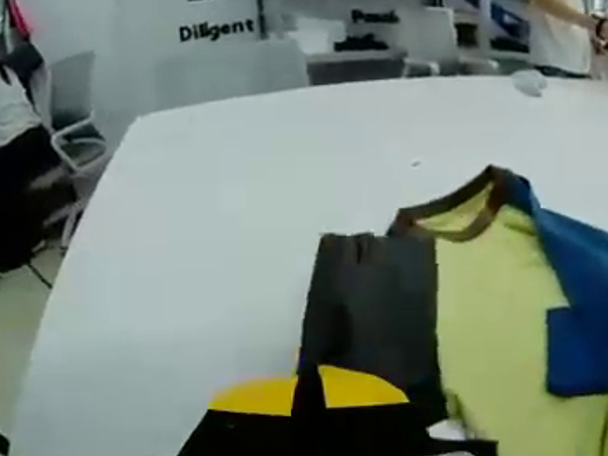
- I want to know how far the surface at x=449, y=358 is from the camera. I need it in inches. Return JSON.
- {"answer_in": 9.2}
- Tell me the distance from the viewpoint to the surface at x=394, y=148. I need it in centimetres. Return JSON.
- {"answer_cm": 57.0}
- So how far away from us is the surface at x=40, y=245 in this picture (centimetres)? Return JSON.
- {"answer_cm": 168.6}
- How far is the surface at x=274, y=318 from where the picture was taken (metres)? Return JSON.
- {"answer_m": 0.289}
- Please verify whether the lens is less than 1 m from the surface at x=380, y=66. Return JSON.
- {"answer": false}
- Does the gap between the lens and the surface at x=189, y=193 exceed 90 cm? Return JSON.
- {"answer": false}
